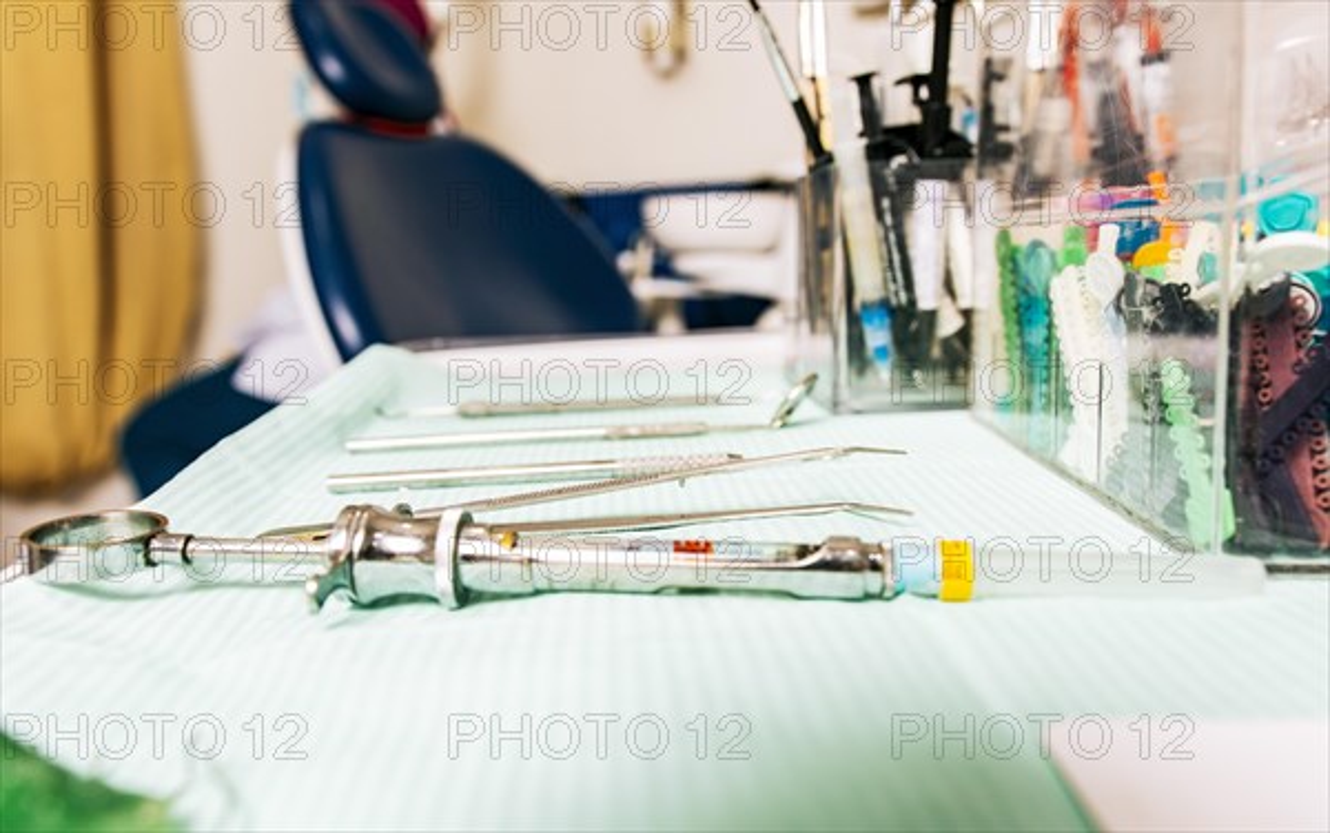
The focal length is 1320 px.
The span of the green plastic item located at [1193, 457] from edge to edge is 0.7 cm.
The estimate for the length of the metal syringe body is 10.7 cm.
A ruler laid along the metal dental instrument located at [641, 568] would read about 24.2 cm.
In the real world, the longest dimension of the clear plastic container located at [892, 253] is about 7.6 cm.
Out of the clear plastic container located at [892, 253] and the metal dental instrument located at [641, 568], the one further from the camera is the clear plastic container.
